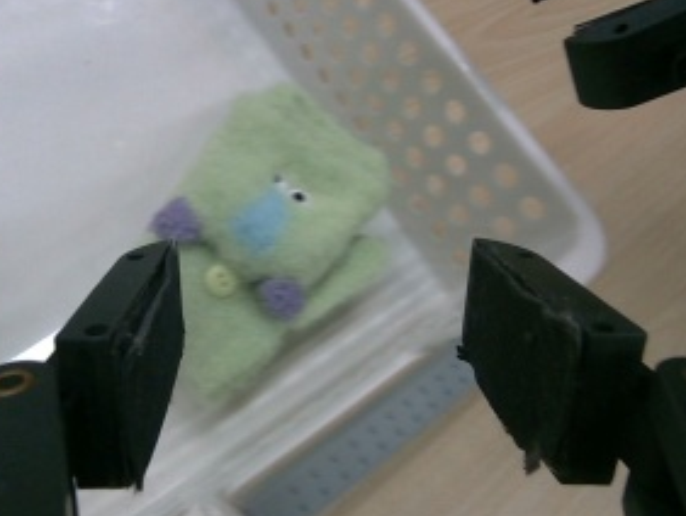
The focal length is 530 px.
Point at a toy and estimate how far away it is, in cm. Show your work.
Pixel: (283, 195)
Endpoints: (181, 188), (334, 308)
Size in pixels = √((334 − 181)² + (308 − 188)²) = 194 px
Real size ≈ 7.0 cm
Distance from the camera = focal length × real size / size in pixels = 530 × 7.0 / 194 = 19.1 cm
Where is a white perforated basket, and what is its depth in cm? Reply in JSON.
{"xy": [6, 83], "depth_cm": 23.8}
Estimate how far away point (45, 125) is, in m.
0.234
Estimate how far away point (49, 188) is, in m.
0.223
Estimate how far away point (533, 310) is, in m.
0.077
